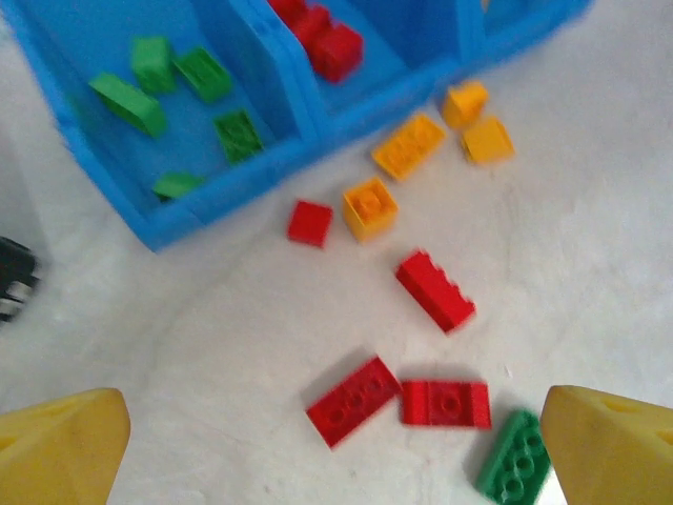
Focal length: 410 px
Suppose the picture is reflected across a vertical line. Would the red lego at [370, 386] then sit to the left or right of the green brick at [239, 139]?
left
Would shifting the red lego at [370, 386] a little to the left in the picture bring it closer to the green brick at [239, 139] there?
yes
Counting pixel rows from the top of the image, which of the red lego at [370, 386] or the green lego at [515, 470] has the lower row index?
the red lego
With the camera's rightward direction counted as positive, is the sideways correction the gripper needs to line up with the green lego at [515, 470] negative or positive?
positive
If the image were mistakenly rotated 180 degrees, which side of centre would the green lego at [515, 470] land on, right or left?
left
